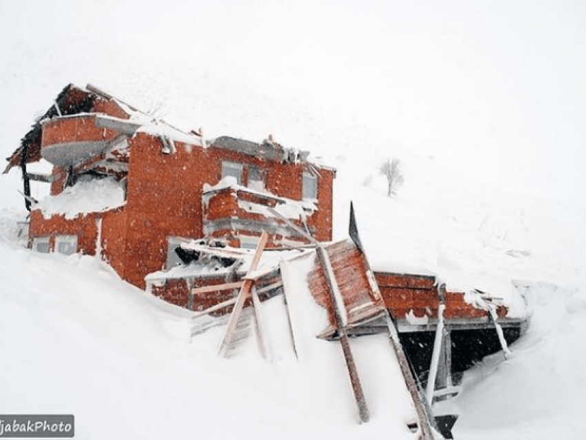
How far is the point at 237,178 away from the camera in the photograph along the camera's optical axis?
20.2m

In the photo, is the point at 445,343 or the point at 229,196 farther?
the point at 229,196

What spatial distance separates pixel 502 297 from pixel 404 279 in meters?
6.26

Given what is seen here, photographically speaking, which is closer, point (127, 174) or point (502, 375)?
point (502, 375)

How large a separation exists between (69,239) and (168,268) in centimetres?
503

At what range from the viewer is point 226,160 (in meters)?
20.0

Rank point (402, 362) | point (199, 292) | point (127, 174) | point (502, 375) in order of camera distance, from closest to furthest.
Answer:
1. point (402, 362)
2. point (199, 292)
3. point (502, 375)
4. point (127, 174)

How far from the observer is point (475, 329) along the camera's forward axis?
15.5 m

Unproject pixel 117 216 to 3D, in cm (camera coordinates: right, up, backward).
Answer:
(-668, 12, -1730)

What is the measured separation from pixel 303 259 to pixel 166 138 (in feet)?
34.6

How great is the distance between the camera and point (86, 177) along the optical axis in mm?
20952

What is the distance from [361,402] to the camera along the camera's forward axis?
7.47m

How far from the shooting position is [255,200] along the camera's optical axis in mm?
18375

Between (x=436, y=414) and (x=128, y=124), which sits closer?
(x=436, y=414)

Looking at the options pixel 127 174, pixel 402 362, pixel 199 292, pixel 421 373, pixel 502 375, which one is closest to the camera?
pixel 402 362

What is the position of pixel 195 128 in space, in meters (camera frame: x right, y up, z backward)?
(-11.35, 10.69, -52.97)

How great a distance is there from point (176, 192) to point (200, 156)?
194 centimetres

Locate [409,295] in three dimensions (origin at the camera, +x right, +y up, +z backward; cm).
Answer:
(284, -184, -1106)

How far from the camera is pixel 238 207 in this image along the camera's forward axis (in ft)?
57.8

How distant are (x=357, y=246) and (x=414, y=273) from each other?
255cm

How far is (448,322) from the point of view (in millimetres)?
12454

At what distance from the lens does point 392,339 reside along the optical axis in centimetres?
857

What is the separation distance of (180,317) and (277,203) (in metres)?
8.87
